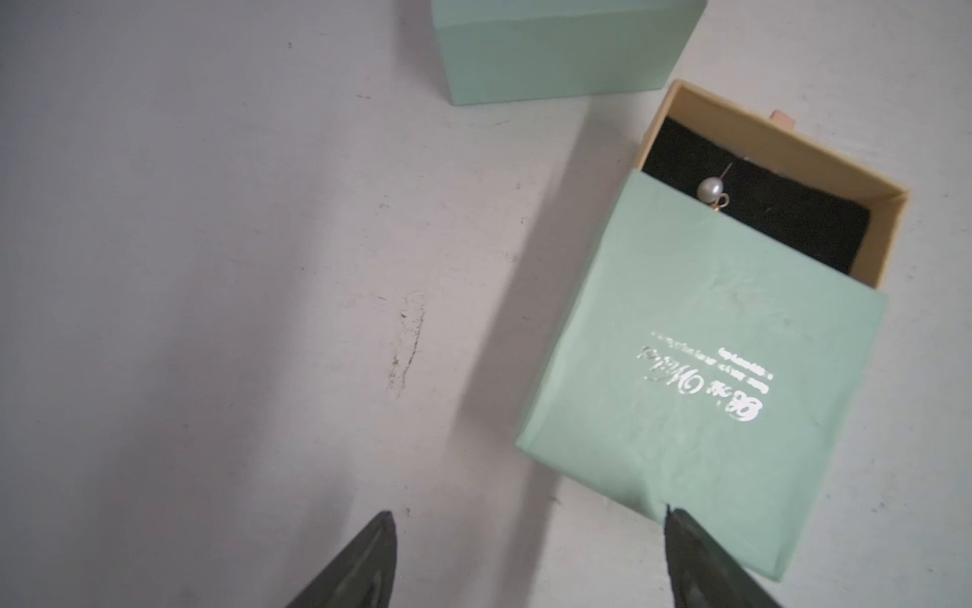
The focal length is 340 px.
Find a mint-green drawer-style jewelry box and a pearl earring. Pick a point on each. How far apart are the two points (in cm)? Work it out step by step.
Mint-green drawer-style jewelry box: at (686, 408), depth ~ 10.6 cm
Pearl earring: at (710, 184), depth ~ 13.8 cm
Difference across the image ~ 8.1 cm
Depth difference = 13.8 - 10.6 = 3.2 cm
Distance = sqrt(difference across the image**2 + depth difference**2) = sqrt(8.1**2 + 3.2**2) = 8.7 cm
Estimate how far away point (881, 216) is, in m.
0.13
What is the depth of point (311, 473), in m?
0.14
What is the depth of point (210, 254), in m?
0.14
